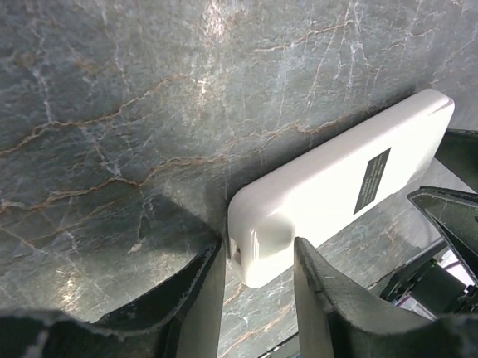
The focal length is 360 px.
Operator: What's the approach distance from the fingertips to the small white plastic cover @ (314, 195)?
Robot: About 1.1 cm
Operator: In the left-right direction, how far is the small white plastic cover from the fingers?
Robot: Right by 2.2 cm
